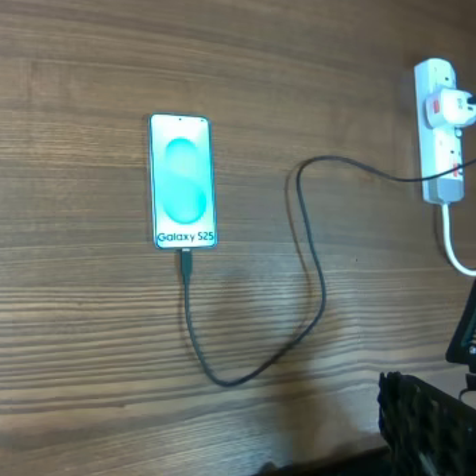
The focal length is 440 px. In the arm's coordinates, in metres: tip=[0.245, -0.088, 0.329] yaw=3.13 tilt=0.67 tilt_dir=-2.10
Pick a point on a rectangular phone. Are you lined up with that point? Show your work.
Rectangular phone: at (180, 136)
Spot straight below the gripper: (51, 314)
Error right in the image ≈ 0.126 m
Error up in the image ≈ 0.189 m
Image right, in the arm's axes = (cos(yaw), sin(yaw)) = (cos(3.13), sin(3.13)) = (-1.000, 0.012)
Image up, in the arm's axes = (-sin(yaw), cos(yaw)) = (-0.012, -1.000)
Move = error right * image right + error up * image up = 0.126 * (-1.000, 0.012) + 0.189 * (-0.012, -1.000) = (-0.128, -0.187) m
Target = tip + move = (0.245, -0.088) + (-0.128, -0.187) = (0.117, -0.275) m
Distance to move = sqrt((-0.128)^2 + (-0.187)^2) = 0.227 m
Lined up (within 0.02 m)? 0.227 >= 0.02, so no
